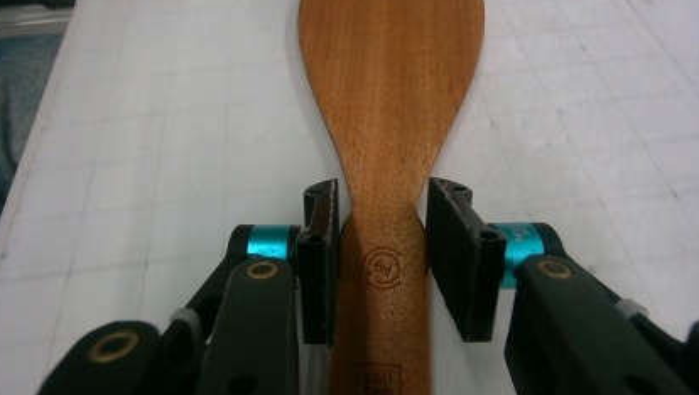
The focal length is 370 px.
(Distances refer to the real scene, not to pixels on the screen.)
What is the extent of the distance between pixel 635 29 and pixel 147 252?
20.5 centimetres

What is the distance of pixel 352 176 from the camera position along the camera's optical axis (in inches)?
4.05

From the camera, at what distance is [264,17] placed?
16.2cm

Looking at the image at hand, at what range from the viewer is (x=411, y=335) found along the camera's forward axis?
0.269ft

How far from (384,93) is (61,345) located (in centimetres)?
12.0

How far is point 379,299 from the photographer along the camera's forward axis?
3.36 inches

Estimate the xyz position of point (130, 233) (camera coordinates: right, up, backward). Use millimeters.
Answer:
(-70, -12, -116)

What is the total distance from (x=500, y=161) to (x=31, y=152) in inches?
6.59

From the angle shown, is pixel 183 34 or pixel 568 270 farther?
pixel 183 34

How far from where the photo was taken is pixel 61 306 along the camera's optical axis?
4.16 inches

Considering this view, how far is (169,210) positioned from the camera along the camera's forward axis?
119 millimetres

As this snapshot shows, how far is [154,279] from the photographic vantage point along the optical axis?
109 mm

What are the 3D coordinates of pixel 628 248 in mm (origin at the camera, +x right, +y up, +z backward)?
(83, -15, -109)

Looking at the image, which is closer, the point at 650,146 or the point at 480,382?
the point at 480,382

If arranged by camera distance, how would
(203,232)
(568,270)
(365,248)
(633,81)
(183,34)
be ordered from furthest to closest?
(183,34) > (633,81) > (203,232) > (365,248) > (568,270)

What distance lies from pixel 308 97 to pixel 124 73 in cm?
7.9

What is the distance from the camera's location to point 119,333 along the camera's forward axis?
0.052 metres

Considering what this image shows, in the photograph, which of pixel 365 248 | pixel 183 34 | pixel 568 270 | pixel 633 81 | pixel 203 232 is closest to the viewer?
pixel 568 270

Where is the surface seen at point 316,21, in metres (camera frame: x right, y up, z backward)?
(-0.013, 0.072, -0.149)

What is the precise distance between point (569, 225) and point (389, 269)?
2.50 inches

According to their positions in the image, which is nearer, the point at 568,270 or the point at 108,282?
the point at 568,270

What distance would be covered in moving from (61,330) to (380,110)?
0.113m

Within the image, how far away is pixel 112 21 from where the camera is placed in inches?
6.48
